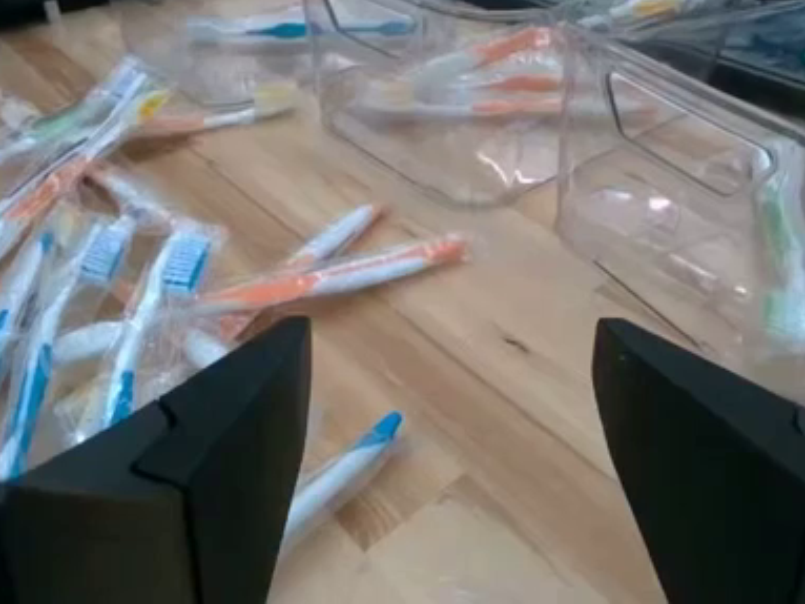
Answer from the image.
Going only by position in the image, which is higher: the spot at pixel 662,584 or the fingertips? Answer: the fingertips
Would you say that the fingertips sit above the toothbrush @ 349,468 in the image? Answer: yes
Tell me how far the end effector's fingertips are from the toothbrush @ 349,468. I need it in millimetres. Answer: 124
